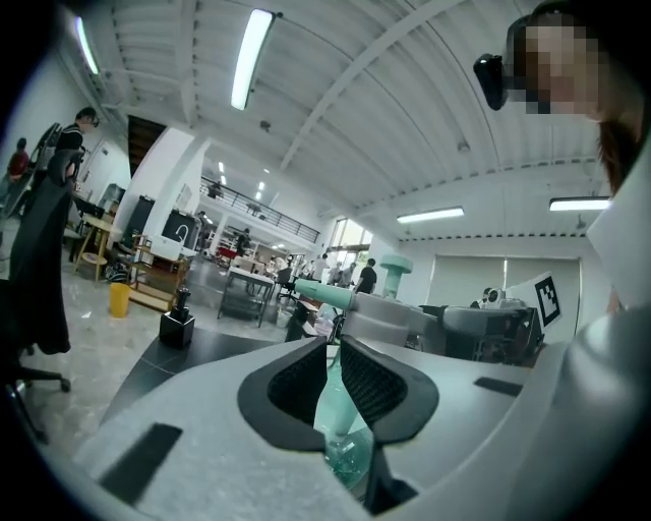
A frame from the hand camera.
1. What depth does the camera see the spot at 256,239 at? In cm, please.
435.6
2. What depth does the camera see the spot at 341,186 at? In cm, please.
285.1
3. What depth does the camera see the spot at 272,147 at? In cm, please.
218.9
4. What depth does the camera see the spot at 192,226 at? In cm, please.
202.7
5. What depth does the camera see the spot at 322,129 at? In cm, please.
166.2
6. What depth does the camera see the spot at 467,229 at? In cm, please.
256.0
